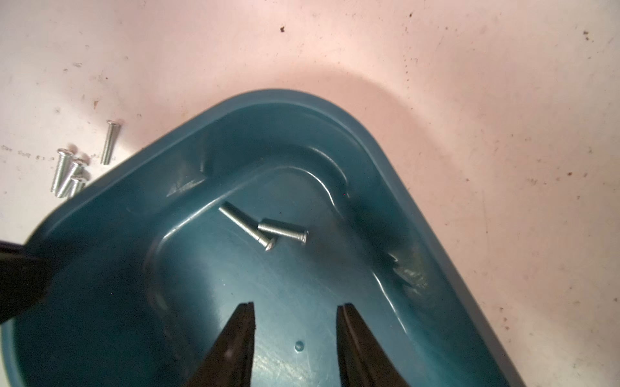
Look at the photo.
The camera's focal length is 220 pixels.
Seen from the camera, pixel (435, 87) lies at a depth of 15.0 cm.
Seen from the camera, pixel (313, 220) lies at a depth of 15.0 cm.
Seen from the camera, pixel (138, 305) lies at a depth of 15.2 cm.
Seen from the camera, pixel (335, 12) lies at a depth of 15.8 cm.
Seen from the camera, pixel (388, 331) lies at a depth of 14.3 cm.
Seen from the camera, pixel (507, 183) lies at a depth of 14.3 cm.
